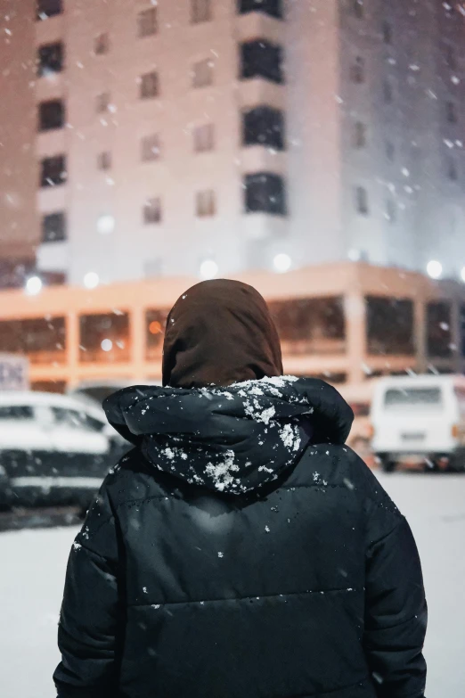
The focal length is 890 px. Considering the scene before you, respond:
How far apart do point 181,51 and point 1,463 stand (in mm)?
35361

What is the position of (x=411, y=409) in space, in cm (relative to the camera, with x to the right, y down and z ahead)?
(349, 118, 1741)

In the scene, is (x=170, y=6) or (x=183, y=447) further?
(x=170, y=6)

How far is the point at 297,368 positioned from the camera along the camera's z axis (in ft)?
121

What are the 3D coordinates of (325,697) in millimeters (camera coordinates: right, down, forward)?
(188, 703, 1806)

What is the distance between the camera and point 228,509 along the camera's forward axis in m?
1.84

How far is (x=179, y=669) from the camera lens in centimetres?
178

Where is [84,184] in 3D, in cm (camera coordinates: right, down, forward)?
(-755, -834, 4553)

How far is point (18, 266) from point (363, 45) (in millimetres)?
23379

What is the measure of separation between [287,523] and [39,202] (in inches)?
1864

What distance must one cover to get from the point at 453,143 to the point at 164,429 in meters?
49.4

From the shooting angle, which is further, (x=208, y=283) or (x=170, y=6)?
(x=170, y=6)

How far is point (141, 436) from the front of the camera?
6.16ft

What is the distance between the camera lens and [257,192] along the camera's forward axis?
39.4m

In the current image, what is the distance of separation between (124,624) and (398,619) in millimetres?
576

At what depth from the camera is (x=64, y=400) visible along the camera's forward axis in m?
11.4

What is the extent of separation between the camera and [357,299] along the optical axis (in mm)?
33094

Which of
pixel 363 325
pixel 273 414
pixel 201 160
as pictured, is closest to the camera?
pixel 273 414

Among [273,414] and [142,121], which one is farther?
[142,121]

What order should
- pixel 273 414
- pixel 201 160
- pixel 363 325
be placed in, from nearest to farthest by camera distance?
1. pixel 273 414
2. pixel 363 325
3. pixel 201 160

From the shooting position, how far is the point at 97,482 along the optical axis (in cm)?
1108

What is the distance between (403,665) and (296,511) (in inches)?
15.7

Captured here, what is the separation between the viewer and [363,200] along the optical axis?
40125mm
